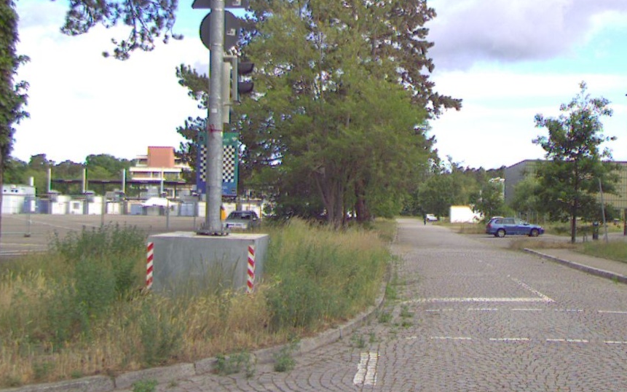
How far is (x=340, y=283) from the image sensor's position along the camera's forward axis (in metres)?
10.3

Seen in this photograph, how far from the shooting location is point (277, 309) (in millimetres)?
8199

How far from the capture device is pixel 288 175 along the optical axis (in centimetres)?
4427

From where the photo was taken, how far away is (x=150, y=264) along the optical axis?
30.8 ft

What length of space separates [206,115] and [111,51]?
26.9ft

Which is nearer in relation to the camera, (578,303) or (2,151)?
(2,151)

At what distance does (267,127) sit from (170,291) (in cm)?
3220

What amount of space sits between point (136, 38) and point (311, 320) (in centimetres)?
1062

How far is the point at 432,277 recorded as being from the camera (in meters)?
15.3

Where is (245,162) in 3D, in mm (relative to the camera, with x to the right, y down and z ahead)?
(-4314, -2060, 46198)

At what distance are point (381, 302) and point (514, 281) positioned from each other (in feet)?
14.3

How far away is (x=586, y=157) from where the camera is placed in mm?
33232

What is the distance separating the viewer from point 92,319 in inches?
306

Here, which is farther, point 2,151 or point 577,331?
point 2,151

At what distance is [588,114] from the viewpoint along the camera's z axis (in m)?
34.3

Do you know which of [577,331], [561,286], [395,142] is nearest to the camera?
[577,331]

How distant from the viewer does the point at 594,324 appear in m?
9.29

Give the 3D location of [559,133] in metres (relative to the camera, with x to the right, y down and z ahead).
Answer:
(12.11, -2.92, 34.55)

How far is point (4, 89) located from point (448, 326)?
21.9 feet

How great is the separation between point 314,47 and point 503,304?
29.0 m

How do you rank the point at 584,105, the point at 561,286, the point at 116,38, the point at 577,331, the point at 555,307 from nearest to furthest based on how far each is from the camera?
the point at 577,331 → the point at 555,307 → the point at 561,286 → the point at 116,38 → the point at 584,105

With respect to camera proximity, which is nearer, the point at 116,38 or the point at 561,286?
the point at 561,286

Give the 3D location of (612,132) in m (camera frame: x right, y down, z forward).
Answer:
(14.70, -3.02, 34.41)
